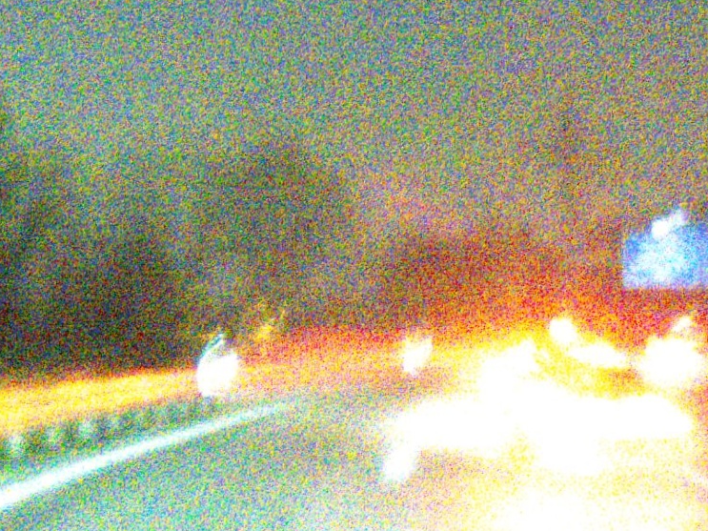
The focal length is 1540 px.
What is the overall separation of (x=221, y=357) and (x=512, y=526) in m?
22.8

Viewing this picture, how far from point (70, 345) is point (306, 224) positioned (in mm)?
24121

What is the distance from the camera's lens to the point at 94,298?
4299cm

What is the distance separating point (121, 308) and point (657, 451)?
2818 centimetres

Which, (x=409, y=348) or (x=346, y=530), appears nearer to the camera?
(x=346, y=530)

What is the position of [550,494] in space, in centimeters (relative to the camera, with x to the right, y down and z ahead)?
(211, 235, 1655)

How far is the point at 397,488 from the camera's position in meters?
17.1

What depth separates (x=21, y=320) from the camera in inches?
1325

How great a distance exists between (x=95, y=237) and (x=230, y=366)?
939 centimetres

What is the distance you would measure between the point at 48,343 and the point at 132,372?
28.0ft

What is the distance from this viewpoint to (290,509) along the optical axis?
14557 millimetres

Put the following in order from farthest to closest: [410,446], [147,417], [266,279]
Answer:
[266,279]
[147,417]
[410,446]

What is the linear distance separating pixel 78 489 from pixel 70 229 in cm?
2553

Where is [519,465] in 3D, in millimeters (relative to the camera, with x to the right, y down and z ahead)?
(1776, 2050, 16487)

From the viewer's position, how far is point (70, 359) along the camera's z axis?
134 ft

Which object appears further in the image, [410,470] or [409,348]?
[409,348]

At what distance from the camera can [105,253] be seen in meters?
43.9

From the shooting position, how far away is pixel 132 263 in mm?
43015

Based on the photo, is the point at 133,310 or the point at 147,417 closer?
the point at 147,417

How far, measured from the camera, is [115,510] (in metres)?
14.1

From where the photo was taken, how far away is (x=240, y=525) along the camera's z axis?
13.0 meters

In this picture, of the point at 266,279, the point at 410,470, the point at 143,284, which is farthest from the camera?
the point at 266,279

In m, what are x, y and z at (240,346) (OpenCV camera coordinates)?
(-2.68, 1.82, 36.14)
